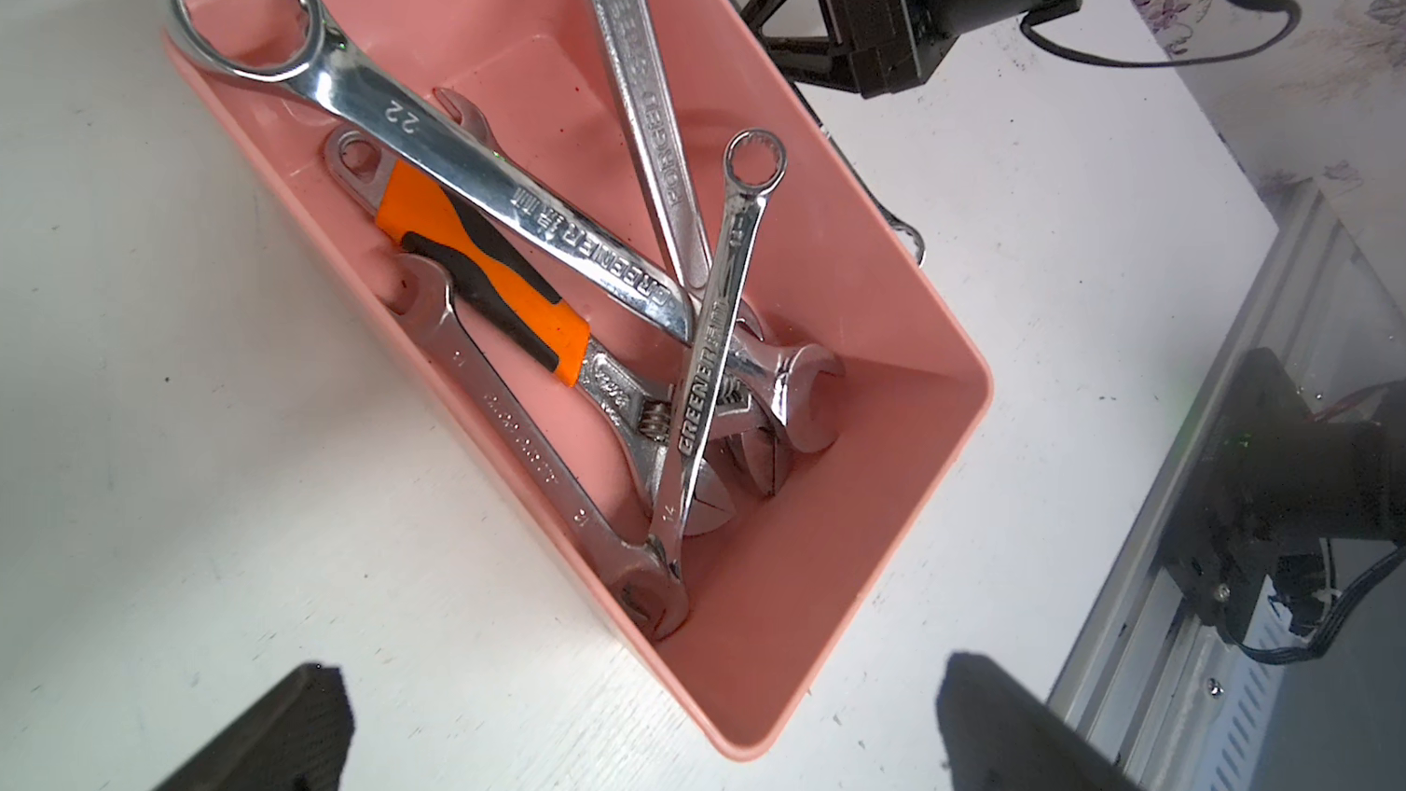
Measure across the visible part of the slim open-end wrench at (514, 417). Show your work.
True size: about 15.7 cm
Edge pixels: (409, 280), (675, 628)
Apparent size = sqrt((675 - 409)^2 + (628 - 280)^2) = 438 px
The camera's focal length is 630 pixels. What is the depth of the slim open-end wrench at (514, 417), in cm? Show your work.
Distance = focal length * true size / apparent size = 630 * 15.7 / 438 = 22.6 cm
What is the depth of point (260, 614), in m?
0.200
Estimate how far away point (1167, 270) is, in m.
0.440
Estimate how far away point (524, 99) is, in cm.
27.3
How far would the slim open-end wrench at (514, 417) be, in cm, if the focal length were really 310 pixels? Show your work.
Distance = focal length * true size / apparent size = 310 * 15.7 / 438 = 11.1 cm
